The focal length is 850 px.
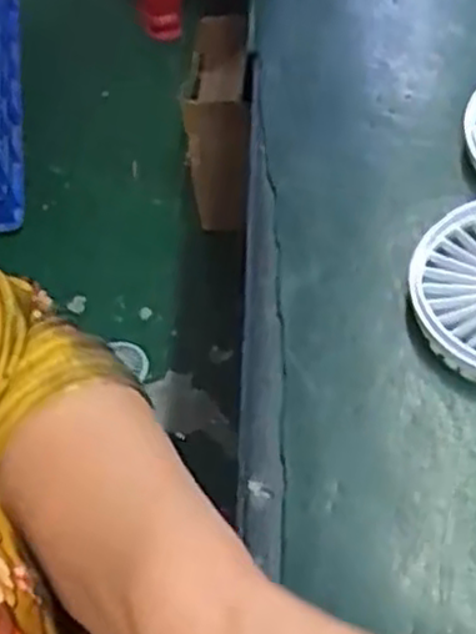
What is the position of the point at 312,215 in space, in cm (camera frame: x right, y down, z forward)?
(3.3, -4.4, 36.8)

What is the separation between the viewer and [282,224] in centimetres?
36.8

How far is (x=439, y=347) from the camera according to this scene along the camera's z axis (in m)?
0.31

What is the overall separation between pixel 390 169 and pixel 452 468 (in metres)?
0.15

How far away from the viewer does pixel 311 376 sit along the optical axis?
1.035ft

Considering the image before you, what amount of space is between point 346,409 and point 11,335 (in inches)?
4.83

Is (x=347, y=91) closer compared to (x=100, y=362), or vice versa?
(x=100, y=362)

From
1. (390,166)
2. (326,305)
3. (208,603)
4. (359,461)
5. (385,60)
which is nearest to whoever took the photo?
(208,603)

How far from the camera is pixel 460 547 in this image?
10.71 inches

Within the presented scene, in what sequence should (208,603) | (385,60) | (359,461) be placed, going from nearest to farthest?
(208,603) → (359,461) → (385,60)

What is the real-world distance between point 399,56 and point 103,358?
9.06 inches

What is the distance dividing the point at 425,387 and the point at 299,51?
0.20m

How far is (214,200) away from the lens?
1.28 meters

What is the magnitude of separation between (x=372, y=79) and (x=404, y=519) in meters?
0.23

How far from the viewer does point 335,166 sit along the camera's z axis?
0.38m

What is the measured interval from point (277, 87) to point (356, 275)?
0.404 feet

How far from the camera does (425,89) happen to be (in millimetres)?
412

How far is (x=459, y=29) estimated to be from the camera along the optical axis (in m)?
0.44

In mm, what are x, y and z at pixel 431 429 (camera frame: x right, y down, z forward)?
(70, 41, 299)

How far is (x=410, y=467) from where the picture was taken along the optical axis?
29.0cm

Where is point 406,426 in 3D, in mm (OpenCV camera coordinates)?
(61, 39, 300)

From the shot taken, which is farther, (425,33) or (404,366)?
(425,33)
